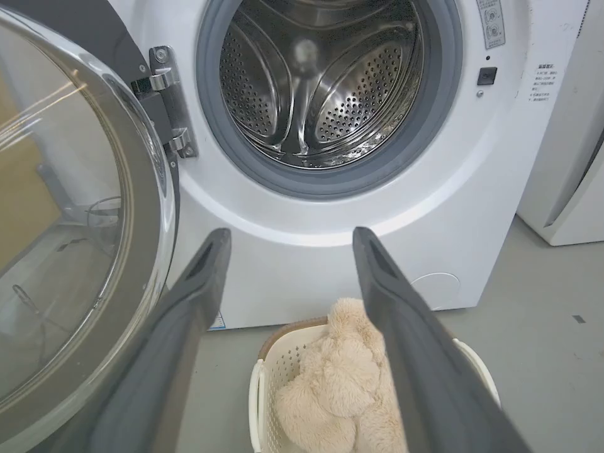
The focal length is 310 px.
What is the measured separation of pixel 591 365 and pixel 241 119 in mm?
757

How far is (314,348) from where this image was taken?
47.3 cm

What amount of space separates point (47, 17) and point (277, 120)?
0.944 ft

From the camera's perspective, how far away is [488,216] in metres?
0.502

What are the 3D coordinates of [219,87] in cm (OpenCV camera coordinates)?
(-10.7, -17.9, 38.6)

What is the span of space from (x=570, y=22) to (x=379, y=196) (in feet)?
1.035

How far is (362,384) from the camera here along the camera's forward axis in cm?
42.0

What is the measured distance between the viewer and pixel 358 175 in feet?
1.554

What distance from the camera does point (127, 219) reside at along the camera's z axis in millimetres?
310

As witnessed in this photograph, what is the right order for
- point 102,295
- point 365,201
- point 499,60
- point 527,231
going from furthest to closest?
point 527,231
point 365,201
point 499,60
point 102,295

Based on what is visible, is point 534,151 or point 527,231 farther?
point 527,231

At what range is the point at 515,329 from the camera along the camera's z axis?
0.625 m

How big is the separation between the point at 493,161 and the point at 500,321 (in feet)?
1.251

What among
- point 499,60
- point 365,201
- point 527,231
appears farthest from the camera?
point 527,231

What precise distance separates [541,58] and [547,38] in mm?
23

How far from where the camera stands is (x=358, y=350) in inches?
17.71

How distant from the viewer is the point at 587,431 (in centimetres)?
46.2

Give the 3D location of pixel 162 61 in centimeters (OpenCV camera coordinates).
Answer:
(-17.1, -20.1, 36.0)

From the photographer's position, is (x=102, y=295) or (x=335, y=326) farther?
(x=335, y=326)

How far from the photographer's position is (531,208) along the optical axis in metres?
0.849

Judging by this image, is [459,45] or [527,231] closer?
[459,45]

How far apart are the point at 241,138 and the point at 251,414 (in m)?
0.363

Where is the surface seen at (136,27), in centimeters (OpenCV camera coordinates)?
(-19.3, -23.1, 33.6)
